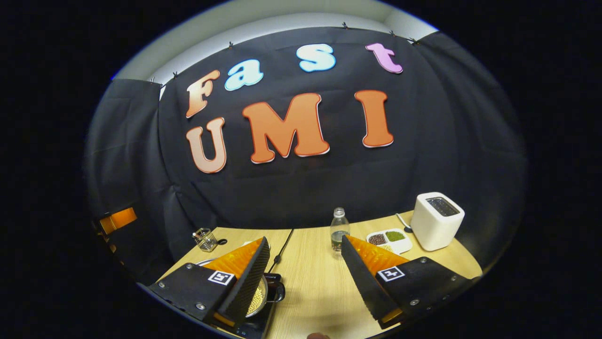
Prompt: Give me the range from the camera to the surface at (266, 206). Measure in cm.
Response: 69.1

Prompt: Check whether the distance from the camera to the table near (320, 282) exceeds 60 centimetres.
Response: No.

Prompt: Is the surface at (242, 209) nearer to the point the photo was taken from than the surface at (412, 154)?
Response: No.

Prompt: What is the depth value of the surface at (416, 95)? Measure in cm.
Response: 49.4

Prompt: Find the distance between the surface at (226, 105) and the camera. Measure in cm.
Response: 58.5

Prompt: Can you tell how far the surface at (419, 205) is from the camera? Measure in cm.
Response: 39.5

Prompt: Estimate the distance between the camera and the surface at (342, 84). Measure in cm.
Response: 52.9

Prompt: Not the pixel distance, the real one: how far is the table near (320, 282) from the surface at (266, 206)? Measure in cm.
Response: 46.4

